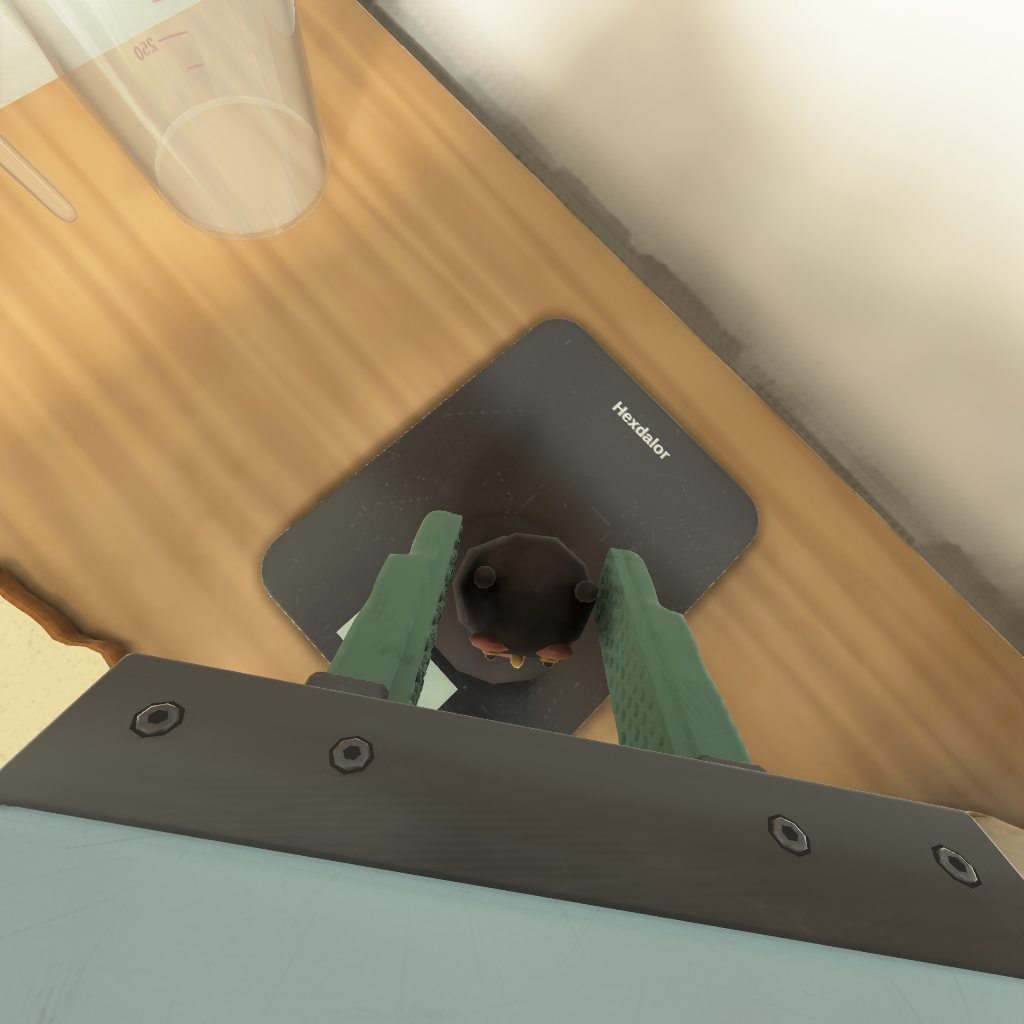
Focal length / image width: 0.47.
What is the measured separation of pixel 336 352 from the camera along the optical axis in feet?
0.95

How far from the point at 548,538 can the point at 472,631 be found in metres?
0.05

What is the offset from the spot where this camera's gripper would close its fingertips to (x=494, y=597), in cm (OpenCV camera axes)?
(-1.0, 0.7, -2.6)

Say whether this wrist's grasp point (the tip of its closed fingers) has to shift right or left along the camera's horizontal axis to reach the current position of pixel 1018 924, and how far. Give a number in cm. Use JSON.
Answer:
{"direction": "right", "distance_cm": 4.9}

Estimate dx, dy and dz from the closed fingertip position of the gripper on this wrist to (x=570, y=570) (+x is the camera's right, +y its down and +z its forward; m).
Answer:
(0.010, 0.001, -0.021)

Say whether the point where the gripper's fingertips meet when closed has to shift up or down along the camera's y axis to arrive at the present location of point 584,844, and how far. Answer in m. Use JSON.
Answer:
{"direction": "down", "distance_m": 0.020}

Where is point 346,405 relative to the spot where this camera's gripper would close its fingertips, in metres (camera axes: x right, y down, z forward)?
(-0.098, -0.074, 0.131)

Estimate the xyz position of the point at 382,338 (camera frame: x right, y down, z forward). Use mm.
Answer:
(-75, -101, 293)

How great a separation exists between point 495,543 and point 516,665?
34 millimetres

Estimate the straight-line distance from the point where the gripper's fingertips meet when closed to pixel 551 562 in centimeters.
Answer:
2.3

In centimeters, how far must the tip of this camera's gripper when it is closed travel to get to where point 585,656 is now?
12.0

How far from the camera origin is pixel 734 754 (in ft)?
0.28

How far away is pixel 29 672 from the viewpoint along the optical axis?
0.756 ft

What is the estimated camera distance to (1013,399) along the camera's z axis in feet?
0.76

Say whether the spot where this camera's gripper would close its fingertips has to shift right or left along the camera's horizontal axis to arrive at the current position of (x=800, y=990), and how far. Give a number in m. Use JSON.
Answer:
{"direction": "right", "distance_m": 0.020}

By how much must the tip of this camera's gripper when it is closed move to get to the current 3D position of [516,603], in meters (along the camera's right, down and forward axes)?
(-0.004, 0.008, -0.027)

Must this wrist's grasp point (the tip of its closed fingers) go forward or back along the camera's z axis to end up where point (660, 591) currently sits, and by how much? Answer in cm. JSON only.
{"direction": "forward", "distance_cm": 11.0}

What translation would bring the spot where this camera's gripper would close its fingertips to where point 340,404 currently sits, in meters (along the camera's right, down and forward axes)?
(-0.102, -0.075, 0.131)

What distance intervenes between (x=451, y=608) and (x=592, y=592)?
97mm

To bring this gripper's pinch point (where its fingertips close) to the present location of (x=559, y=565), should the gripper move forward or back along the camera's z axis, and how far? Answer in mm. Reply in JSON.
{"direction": "back", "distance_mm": 22}
